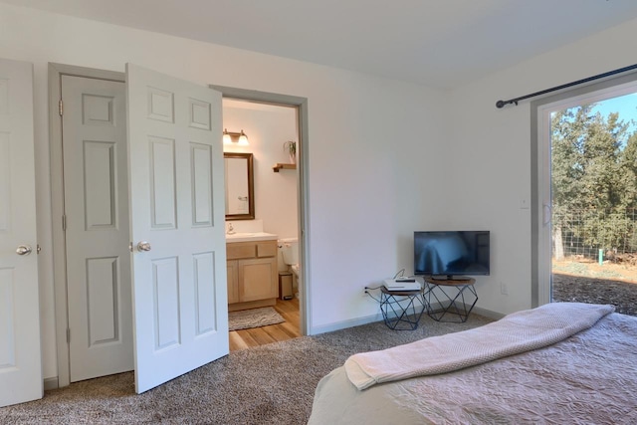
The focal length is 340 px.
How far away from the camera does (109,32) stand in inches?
91.5

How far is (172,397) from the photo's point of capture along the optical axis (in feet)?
6.69

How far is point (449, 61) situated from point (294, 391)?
2935mm

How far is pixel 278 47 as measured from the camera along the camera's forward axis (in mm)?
2715

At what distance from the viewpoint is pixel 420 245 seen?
338cm

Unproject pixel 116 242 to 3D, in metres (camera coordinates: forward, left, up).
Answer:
(2.35, 1.39, -0.21)

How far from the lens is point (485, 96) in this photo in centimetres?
343

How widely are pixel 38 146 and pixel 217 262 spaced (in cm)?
134

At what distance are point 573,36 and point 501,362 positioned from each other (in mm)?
2735

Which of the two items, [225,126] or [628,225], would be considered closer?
[628,225]

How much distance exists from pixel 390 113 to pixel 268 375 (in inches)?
104

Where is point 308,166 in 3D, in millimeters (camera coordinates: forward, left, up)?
(2996, 92, 404)

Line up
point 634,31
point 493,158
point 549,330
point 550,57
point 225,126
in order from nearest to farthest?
point 549,330 → point 634,31 → point 550,57 → point 493,158 → point 225,126

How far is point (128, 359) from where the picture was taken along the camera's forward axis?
2398 mm

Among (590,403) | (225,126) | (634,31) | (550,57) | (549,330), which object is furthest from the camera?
(225,126)

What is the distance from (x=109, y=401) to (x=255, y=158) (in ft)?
10.3

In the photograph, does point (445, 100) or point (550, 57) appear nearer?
point (550, 57)

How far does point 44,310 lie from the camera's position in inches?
84.6

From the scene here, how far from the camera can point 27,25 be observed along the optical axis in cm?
212

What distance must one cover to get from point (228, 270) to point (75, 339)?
1607 millimetres

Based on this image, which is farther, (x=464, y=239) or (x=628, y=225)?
(x=464, y=239)

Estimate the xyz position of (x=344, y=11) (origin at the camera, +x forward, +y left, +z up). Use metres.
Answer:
(2.20, -0.17, 1.30)

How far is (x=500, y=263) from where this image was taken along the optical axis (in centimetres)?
335
